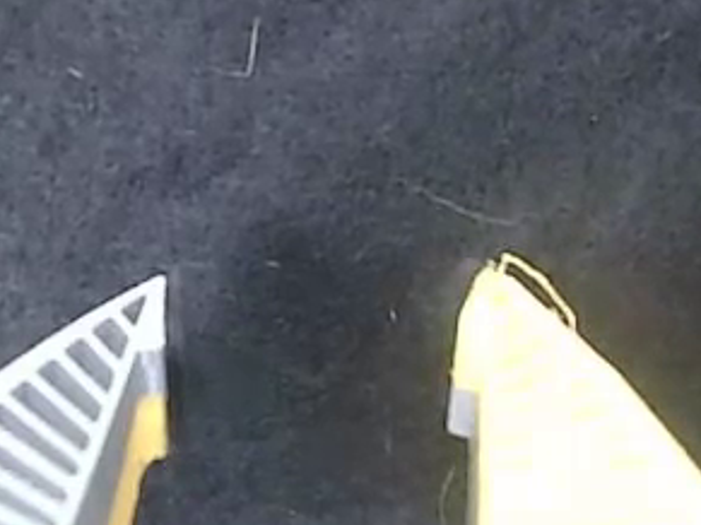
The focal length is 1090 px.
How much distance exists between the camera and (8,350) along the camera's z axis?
0.461 feet

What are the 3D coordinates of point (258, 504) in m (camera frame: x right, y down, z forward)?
(-0.012, 0.031, 0.145)

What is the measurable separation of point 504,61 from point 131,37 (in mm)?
48

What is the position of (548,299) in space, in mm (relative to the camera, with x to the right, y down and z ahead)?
(25, 5, 142)

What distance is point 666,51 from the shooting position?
139mm

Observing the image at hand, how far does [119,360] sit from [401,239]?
0.140 ft

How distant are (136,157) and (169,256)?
13 millimetres

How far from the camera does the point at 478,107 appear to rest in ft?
0.454

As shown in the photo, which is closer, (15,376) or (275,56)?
(15,376)

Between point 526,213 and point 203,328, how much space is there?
0.044 m

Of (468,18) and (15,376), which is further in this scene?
(468,18)

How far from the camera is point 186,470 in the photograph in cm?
14.4

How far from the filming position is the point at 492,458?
10.2 centimetres

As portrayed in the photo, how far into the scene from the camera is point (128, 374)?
111mm

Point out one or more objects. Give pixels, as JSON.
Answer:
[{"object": "short stray thread", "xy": [249, 49]}]

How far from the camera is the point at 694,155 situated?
5.54 inches

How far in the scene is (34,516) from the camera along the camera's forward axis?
0.092 m
